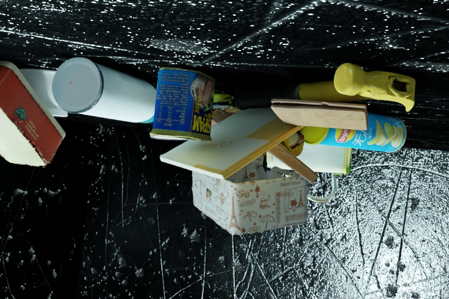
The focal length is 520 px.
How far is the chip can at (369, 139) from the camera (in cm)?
90.1
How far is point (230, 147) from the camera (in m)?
0.690
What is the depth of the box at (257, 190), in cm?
80.4
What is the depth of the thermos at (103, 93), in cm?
70.6
